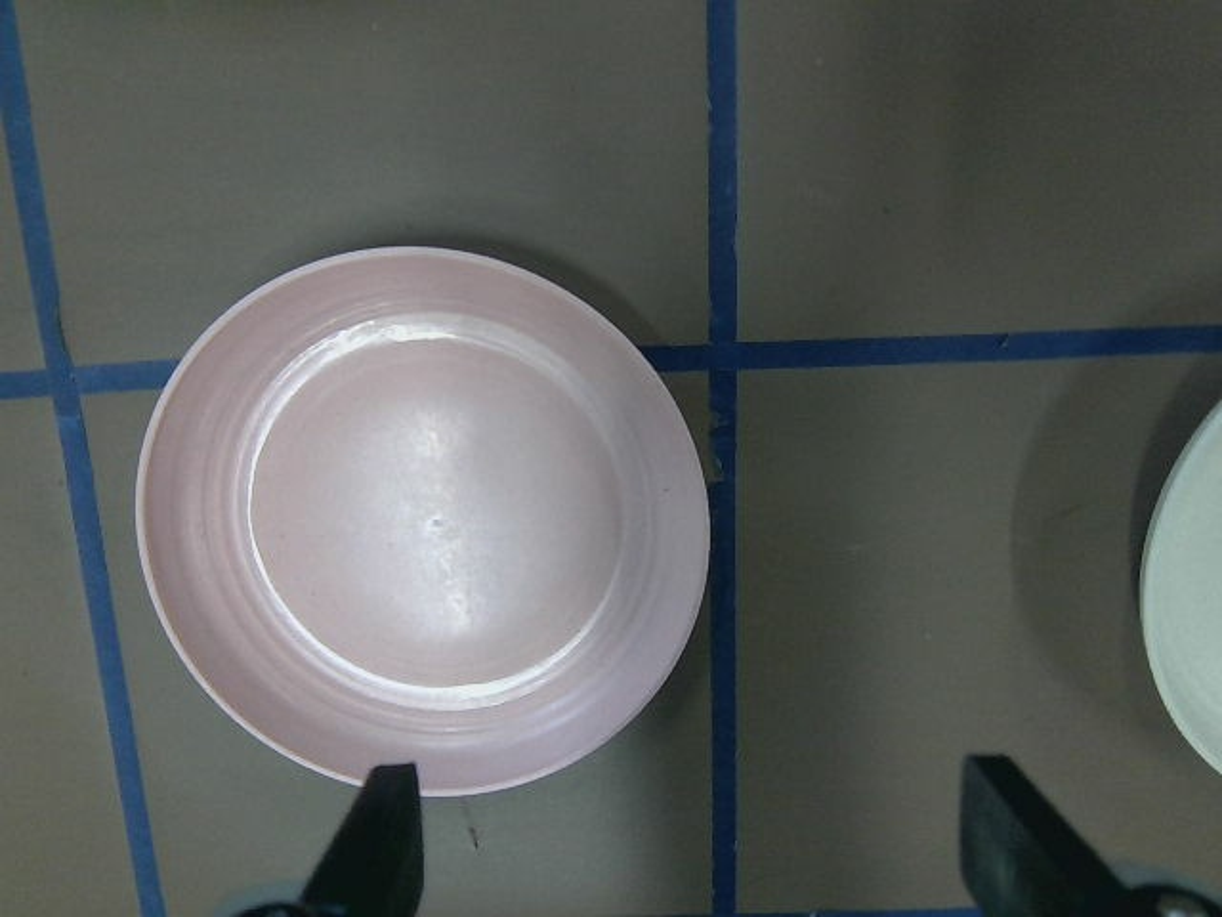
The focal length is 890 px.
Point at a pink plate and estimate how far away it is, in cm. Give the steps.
Pixel: (421, 545)
Endpoints: (136, 522), (709, 522)
Size in pixels = 709 - 136 = 573 px
Real size ~ 20.6 cm
Distance from the camera = focal length * real size / size in pixels = 890 * 20.6 / 573 = 32.0 cm
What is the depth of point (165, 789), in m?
0.366
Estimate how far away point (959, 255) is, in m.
0.313
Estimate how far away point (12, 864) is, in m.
0.374
